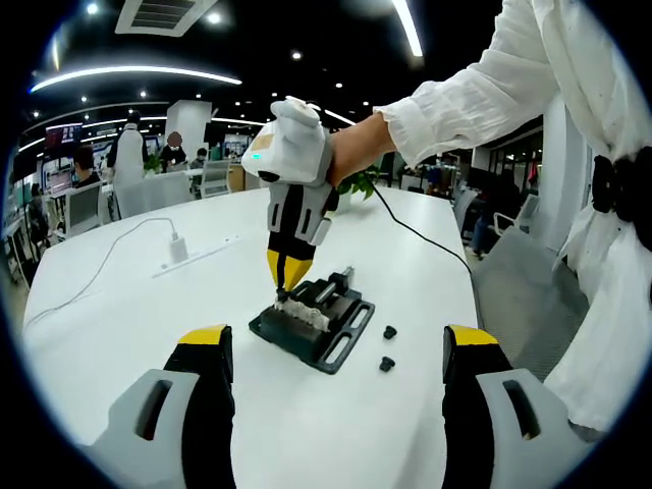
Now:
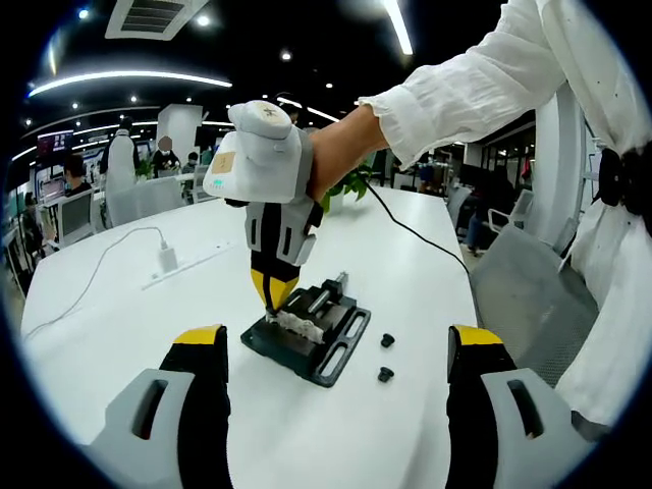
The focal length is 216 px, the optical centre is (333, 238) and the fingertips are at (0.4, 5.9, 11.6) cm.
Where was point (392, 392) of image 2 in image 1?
[393, 381]
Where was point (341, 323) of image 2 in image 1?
[346, 314]
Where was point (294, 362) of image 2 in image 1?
[300, 348]
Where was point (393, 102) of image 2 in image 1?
[400, 110]
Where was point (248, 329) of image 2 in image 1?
[256, 317]
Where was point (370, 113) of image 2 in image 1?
[381, 118]
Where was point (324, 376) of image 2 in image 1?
[328, 363]
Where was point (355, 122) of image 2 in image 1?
[369, 124]
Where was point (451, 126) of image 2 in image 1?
[448, 133]
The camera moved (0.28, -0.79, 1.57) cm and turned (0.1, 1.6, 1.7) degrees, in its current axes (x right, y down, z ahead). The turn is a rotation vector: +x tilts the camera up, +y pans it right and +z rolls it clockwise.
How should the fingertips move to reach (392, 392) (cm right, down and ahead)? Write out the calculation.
Same point in image 1: (393, 381)
Lens distortion: too large to triangulate
Estimated depth ≈ 19.5 cm
Right of the camera ≈ 6.9 cm
Down from the camera ≈ 17.7 cm
From the fingertips = (right, down, depth) − fingertips = (6.9, 17.7, 19.5) − (0.4, 5.9, 11.6) = (6.5, 11.8, 7.9) cm
Would closing now pinch that exact spot? no
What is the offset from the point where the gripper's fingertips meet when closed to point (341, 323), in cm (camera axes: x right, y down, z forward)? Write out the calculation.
Same point in image 1: (346, 314)
Lens distortion: small
Corrected for the turn = (346, 314) rotated by (-0.1, -1.6, -1.7) degrees = (342, 314)
Shift in y = 314 − 323 = -9 px, too small to triangulate
Estimated depth ≈ 28.1 cm
Right of the camera ≈ 1.2 cm
Down from the camera ≈ 11.7 cm
From the fingertips = (right, down, depth) − fingertips = (1.2, 11.7, 28.1) − (0.4, 5.9, 11.6) = (0.8, 5.8, 16.5) cm
Would closing now pinch that exact spot? no
